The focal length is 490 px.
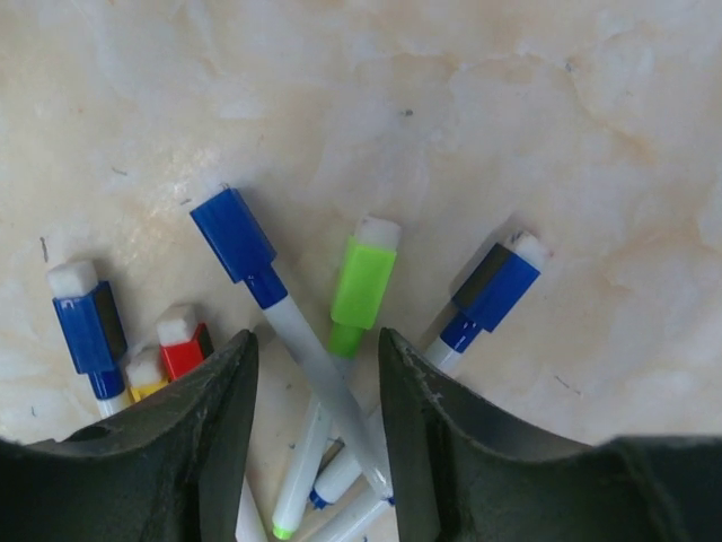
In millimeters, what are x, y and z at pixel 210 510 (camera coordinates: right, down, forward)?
(-25, 39, 78)

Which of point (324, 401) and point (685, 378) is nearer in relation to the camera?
point (324, 401)

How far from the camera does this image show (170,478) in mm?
59

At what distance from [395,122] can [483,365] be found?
0.082 metres

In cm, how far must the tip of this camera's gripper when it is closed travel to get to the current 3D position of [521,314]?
6.5

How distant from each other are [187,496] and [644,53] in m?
0.156

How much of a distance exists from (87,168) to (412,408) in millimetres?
108

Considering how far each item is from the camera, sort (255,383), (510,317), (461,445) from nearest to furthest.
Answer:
(461,445) < (255,383) < (510,317)

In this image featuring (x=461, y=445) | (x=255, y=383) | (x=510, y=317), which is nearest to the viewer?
(x=461, y=445)

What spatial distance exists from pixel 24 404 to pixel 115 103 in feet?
0.326

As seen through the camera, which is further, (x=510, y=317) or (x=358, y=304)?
(x=510, y=317)

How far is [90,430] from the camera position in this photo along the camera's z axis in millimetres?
71

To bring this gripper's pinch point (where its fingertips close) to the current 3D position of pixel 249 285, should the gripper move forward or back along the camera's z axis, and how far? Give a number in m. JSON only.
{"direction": "back", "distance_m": 0.018}

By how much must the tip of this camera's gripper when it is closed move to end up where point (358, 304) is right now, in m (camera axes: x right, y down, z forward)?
(0.012, -0.012, -0.010)

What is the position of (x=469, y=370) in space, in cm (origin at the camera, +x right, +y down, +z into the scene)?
(3.5, 3.3, 16.2)

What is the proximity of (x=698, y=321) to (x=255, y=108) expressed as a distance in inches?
6.17

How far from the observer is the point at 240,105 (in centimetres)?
13.1

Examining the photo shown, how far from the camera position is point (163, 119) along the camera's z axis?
129 mm

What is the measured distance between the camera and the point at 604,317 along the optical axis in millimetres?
162

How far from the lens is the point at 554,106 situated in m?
0.141

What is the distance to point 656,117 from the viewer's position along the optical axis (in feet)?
0.476

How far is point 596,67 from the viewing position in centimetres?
13.9

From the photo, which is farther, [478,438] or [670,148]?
[670,148]

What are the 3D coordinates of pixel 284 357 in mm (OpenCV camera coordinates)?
(-24, 27, 153)

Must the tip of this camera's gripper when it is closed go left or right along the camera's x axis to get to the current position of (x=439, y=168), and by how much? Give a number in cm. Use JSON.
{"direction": "right", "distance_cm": 3.6}

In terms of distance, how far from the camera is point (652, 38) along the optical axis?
0.139 metres
